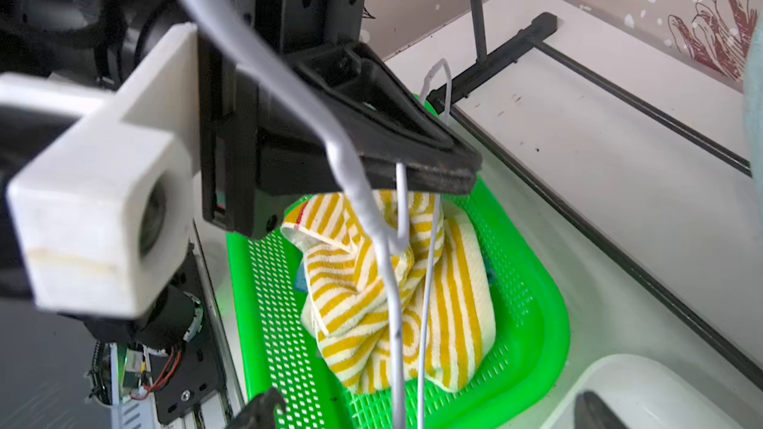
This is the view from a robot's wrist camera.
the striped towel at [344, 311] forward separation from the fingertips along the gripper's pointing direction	22.0 centimeters
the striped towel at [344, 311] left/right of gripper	left
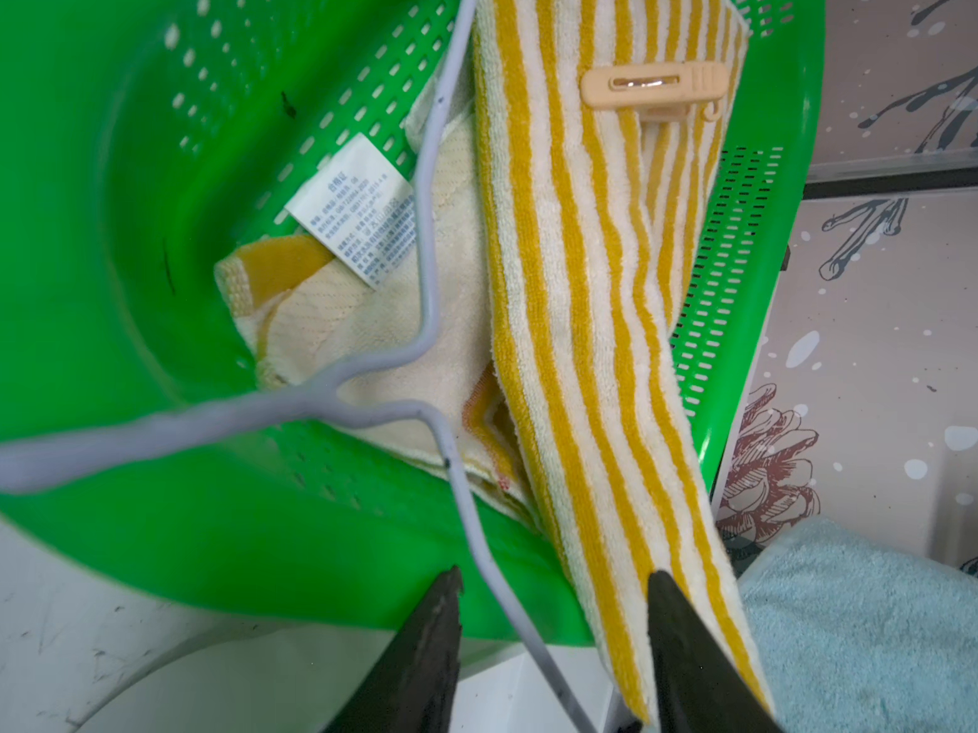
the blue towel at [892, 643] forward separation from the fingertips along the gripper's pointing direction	13.7 centimeters
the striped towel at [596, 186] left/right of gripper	right
